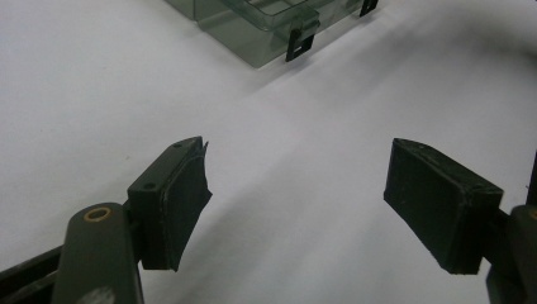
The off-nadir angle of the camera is 36 degrees.
